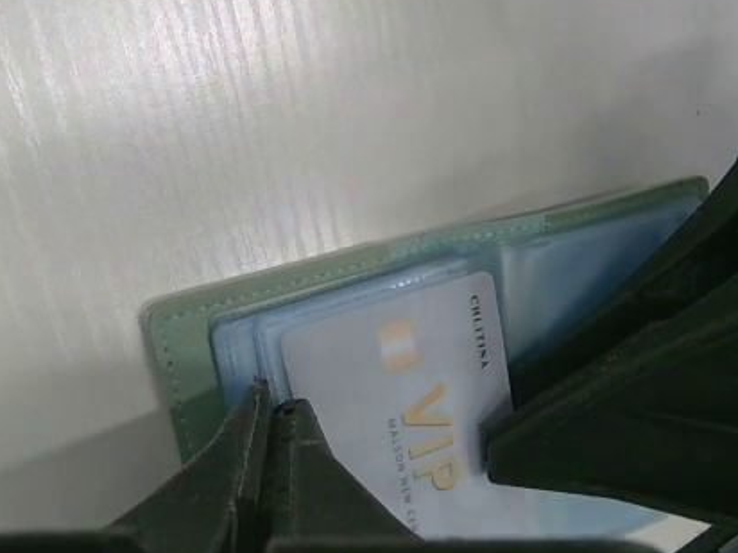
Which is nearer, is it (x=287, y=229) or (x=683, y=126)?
(x=287, y=229)

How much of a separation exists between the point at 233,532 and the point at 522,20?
151 millimetres

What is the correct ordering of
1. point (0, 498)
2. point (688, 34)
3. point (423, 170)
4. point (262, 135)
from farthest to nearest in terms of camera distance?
point (688, 34)
point (423, 170)
point (262, 135)
point (0, 498)

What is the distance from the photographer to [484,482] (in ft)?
0.57

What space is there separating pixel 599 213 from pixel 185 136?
10.5 centimetres

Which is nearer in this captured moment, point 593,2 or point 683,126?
point 593,2

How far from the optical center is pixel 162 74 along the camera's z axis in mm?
137

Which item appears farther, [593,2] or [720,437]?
[593,2]

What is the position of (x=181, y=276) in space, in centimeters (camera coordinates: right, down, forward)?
(-3.9, 0.0, 14.3)

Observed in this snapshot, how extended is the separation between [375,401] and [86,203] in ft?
0.24

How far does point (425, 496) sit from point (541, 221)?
7.3 centimetres

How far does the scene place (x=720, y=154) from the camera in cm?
22.8

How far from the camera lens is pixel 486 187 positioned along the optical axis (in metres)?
0.18

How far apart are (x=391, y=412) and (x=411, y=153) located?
61mm

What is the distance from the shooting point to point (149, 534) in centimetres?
7.3

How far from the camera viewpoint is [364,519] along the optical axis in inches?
3.15

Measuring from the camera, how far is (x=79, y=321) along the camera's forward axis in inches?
5.24

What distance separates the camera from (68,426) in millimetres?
133

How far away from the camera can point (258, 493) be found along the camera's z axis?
3.52 inches

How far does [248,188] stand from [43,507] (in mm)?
77

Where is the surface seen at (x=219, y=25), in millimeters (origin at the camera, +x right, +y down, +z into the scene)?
(-30, -50, 143)

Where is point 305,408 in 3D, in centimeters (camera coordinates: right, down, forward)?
(-1.2, 2.5, 13.0)

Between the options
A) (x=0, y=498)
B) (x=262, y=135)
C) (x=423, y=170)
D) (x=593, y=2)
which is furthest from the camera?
(x=593, y=2)
